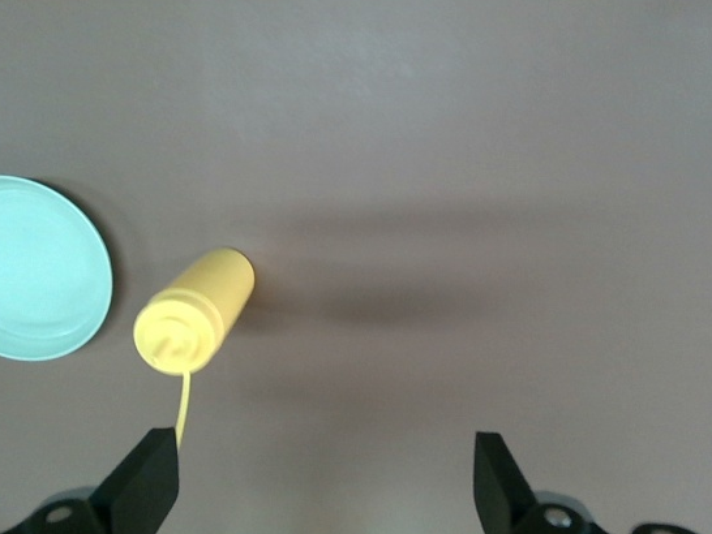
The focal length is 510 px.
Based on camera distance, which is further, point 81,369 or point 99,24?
point 81,369

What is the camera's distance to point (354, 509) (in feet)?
2.051

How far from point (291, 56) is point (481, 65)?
7.23 inches

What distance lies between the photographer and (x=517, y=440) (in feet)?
1.942

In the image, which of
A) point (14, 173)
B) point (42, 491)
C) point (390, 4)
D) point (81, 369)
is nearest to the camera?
point (390, 4)

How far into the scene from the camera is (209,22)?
0.477 m

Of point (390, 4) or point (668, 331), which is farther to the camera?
point (668, 331)

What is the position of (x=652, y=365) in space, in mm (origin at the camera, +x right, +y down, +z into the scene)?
(335, 111, 561)

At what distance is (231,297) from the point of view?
45.0 centimetres

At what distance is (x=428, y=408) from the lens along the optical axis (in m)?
0.583

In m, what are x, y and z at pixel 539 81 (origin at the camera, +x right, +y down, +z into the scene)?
(0.178, -0.181, 0.482)

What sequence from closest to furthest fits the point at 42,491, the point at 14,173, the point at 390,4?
the point at 390,4
the point at 14,173
the point at 42,491

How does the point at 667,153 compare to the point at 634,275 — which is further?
the point at 634,275

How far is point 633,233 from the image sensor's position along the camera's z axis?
521 mm

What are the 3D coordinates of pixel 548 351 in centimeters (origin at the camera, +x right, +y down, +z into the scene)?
(21.5, 9.4, 56.0)

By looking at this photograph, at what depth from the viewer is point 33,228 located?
0.531m

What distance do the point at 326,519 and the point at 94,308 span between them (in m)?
0.374

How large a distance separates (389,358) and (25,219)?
1.359 feet

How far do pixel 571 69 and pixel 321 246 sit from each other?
30.3cm

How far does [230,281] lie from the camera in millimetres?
464

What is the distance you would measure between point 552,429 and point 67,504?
1.885 feet

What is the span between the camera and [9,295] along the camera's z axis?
55.3 cm

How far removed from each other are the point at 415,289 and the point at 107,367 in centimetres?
36.2
